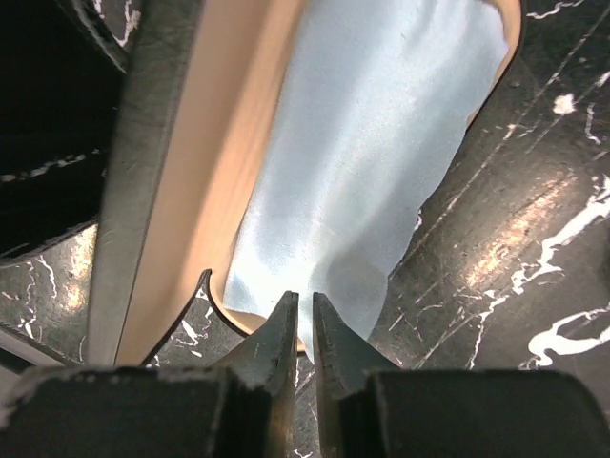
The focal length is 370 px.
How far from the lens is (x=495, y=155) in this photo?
0.425ft

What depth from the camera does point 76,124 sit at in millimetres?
85

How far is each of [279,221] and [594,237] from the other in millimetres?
120

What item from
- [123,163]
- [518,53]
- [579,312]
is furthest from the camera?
[579,312]

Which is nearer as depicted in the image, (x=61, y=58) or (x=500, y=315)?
(x=61, y=58)

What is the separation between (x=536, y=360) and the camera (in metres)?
0.165

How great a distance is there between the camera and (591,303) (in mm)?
148

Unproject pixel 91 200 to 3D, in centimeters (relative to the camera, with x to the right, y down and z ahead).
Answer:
(-5.9, -0.9, 10.2)

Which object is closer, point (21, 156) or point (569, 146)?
point (21, 156)

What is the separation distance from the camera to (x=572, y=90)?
0.380 feet

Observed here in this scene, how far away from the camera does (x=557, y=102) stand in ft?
0.388

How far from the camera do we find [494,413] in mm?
32

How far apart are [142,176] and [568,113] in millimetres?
128

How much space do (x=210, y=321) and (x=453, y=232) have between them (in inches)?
5.08

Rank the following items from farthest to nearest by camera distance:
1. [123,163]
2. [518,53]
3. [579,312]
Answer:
[579,312] → [518,53] → [123,163]

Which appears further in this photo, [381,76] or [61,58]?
[381,76]

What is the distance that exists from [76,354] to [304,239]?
18.1cm

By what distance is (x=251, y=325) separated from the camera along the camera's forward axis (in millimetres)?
188

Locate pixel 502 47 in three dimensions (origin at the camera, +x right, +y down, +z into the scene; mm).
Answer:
(60, -58, 114)

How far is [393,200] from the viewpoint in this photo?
0.477 ft

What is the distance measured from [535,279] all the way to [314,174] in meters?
0.098

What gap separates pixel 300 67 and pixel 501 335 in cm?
13.9

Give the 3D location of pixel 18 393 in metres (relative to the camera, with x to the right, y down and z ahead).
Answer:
(-0.026, 0.014, 0.033)
